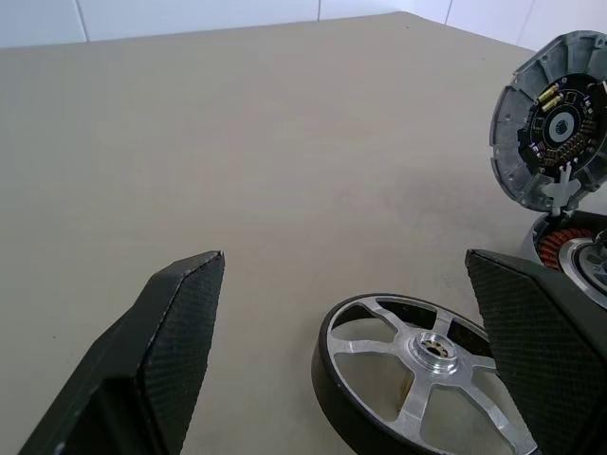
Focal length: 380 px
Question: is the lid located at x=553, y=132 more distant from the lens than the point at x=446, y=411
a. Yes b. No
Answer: a. Yes

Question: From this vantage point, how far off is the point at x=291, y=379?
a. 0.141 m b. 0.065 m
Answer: a. 0.141 m

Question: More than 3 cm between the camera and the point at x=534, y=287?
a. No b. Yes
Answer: b. Yes

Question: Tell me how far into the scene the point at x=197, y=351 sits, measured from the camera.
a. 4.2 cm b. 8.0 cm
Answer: b. 8.0 cm

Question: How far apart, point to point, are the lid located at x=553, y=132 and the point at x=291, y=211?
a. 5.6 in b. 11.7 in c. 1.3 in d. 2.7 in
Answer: a. 5.6 in

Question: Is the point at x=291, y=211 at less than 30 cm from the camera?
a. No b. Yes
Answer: b. Yes

